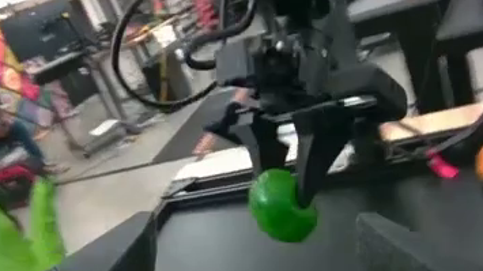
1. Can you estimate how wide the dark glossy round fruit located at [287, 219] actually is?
Around 0.037 meters
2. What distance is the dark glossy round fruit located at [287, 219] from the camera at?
Around 0.362 meters
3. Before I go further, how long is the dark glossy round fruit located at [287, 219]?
Around 0.064 meters
